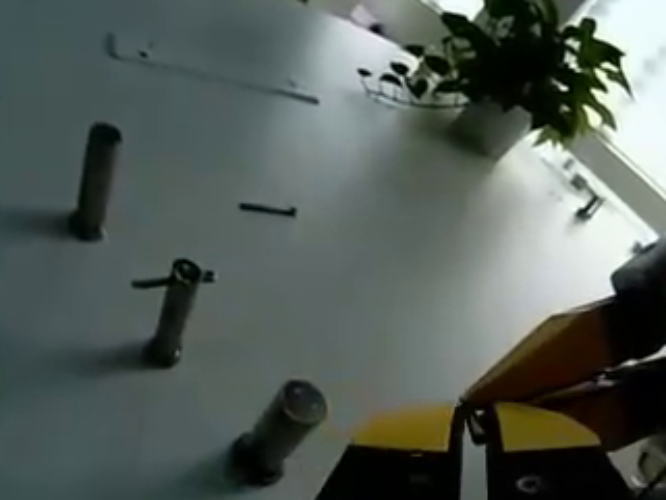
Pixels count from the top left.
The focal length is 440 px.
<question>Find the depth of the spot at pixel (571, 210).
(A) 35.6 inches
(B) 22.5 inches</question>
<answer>(A) 35.6 inches</answer>
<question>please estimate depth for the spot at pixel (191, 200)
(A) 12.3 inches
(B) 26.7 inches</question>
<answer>(A) 12.3 inches</answer>
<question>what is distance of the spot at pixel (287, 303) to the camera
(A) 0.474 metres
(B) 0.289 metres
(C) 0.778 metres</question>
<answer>(B) 0.289 metres</answer>
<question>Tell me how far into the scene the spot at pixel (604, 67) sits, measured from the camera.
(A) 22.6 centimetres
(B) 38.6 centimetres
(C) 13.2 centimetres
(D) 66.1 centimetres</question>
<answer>(D) 66.1 centimetres</answer>
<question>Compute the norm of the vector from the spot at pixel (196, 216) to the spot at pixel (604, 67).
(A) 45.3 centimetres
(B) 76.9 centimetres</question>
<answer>(B) 76.9 centimetres</answer>
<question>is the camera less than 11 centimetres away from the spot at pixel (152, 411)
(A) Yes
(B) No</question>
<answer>(B) No</answer>
